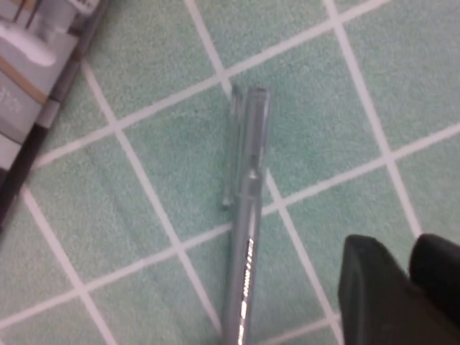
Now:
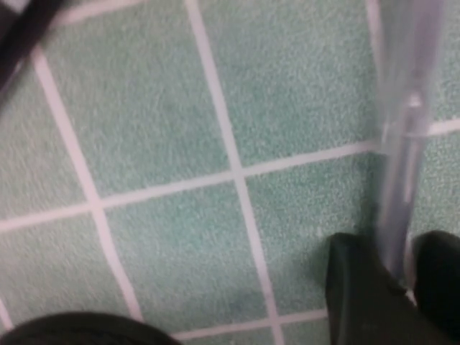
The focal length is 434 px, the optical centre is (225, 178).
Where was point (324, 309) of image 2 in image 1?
on the gripper
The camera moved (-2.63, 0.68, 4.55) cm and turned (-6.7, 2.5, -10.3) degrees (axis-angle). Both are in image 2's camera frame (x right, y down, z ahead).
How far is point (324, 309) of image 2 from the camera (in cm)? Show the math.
In image 1: it moves with the camera, so can't triangulate
Depth by eye ~ 4.9 cm
